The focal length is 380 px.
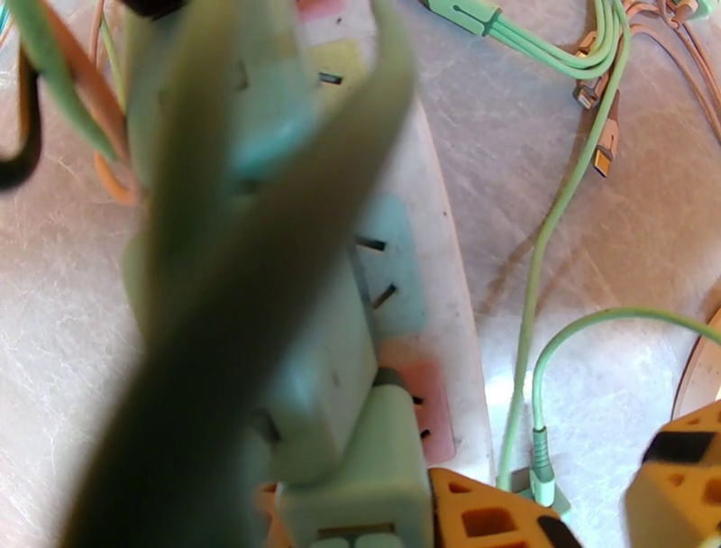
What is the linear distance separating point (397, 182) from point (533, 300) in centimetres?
7.0

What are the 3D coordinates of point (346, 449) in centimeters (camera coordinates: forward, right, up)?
(6.2, -0.3, -2.8)

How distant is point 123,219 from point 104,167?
0.023 m

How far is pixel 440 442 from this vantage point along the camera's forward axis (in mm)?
99

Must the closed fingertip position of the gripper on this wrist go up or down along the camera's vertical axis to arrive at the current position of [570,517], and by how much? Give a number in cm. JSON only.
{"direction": "down", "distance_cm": 7.2}

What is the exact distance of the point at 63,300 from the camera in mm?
121

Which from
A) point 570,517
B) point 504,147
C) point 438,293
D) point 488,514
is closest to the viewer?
point 488,514

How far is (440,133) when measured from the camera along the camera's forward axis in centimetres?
11.3

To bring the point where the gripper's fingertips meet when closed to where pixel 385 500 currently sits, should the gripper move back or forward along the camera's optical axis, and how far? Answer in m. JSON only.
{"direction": "back", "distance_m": 0.036}

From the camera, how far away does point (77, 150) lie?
0.358ft

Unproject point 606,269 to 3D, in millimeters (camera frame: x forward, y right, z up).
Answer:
(123, 93, 8)

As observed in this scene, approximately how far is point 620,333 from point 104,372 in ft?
0.704

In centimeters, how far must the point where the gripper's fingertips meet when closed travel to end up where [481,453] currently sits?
3.5

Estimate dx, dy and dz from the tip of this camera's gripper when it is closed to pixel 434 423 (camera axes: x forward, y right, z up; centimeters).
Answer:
(0.8, 1.7, 1.2)

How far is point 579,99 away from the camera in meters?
0.110

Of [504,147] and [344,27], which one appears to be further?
[504,147]

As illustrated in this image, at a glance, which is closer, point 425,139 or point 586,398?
point 425,139

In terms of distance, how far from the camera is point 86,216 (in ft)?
0.376

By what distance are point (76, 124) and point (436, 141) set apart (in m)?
0.142

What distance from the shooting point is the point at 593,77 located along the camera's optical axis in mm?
107

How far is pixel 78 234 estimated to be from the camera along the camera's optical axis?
116 millimetres

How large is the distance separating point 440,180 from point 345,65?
40 mm

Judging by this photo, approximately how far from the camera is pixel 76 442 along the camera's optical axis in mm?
134

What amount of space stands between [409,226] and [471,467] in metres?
0.073

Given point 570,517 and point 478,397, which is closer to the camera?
point 478,397

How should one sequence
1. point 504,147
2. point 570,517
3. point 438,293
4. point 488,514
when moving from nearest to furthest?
point 488,514 → point 438,293 → point 504,147 → point 570,517

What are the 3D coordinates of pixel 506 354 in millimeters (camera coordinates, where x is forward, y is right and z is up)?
(128, 51, -23)
